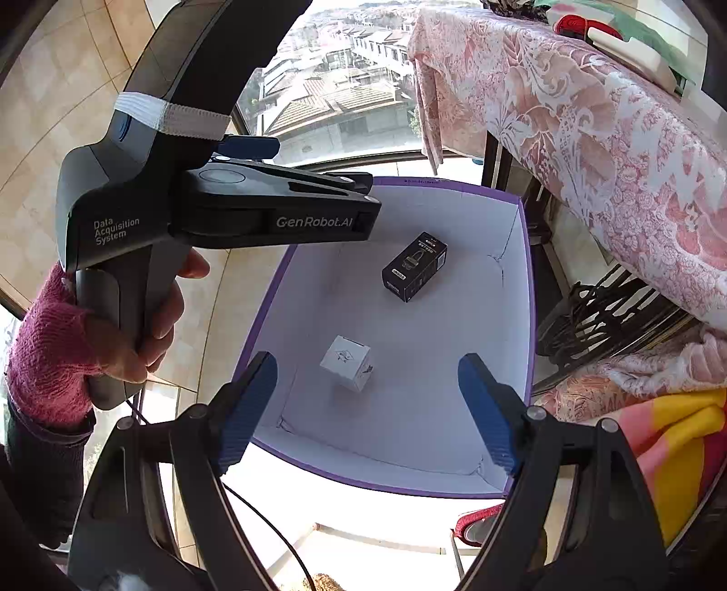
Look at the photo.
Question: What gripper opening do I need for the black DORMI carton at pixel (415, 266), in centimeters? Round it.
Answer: 5 cm.

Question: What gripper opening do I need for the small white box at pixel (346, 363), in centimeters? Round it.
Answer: 5 cm.

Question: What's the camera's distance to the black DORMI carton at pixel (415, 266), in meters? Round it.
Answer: 0.33 m.

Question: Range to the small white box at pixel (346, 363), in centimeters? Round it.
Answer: 27 cm.

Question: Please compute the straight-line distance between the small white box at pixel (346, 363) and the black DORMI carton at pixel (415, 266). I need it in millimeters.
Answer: 138 mm.

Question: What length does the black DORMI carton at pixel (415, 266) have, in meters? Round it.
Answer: 0.09 m.

